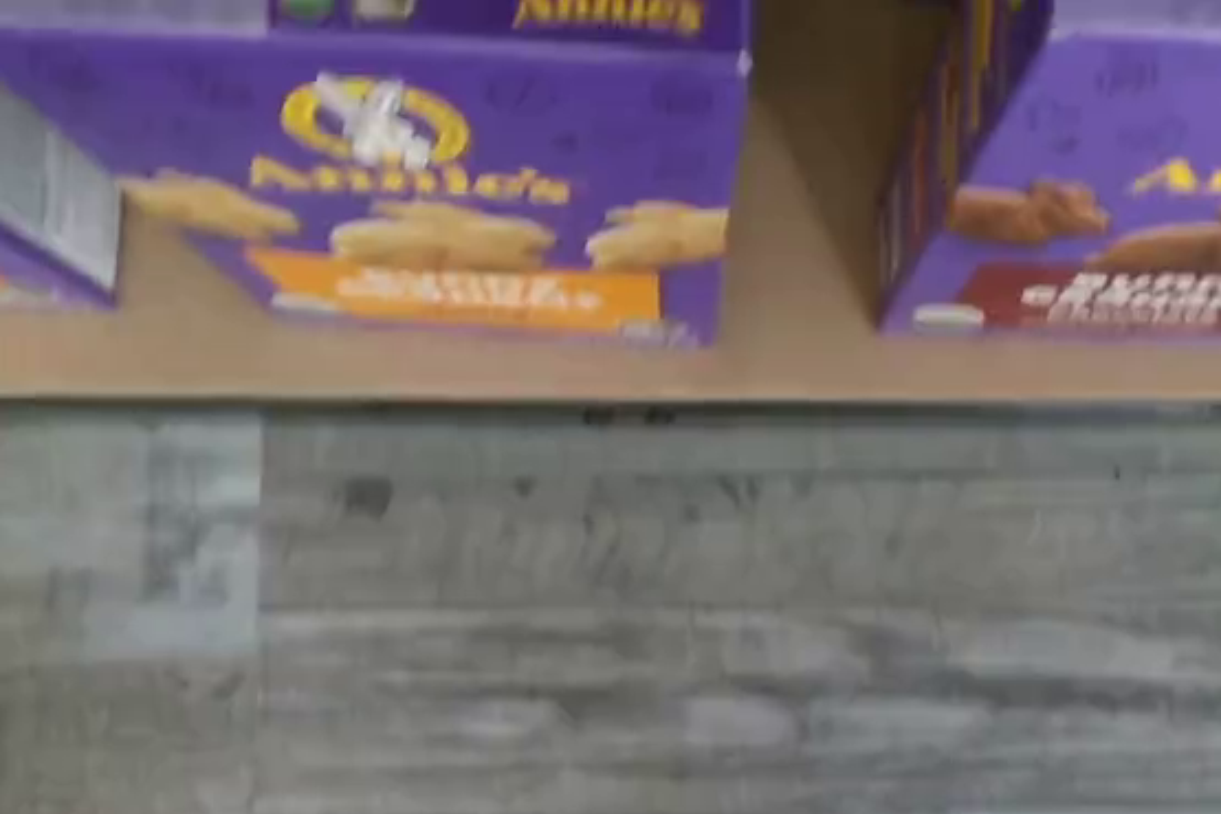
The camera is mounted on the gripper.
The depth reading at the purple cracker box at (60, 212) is 14.7 inches.
